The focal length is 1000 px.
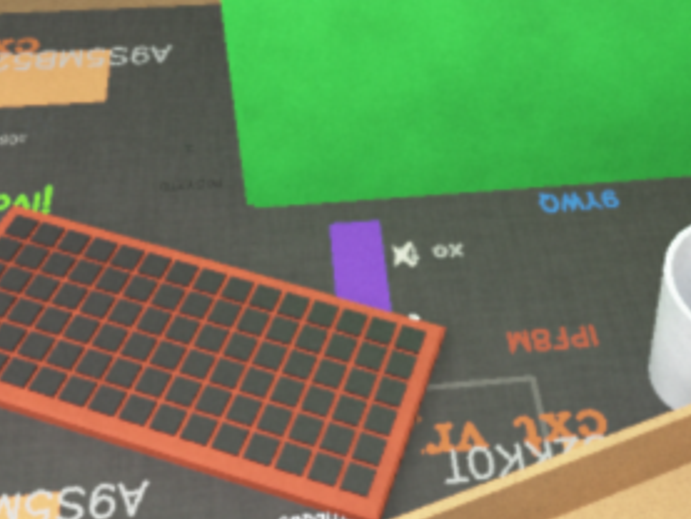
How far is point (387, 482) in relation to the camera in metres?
0.558

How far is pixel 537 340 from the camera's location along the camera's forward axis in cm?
62.7

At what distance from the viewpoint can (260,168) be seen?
2.181 ft

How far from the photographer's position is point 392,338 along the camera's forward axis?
61.4 centimetres

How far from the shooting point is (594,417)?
23.40 inches

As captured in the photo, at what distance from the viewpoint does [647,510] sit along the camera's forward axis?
0.556 m
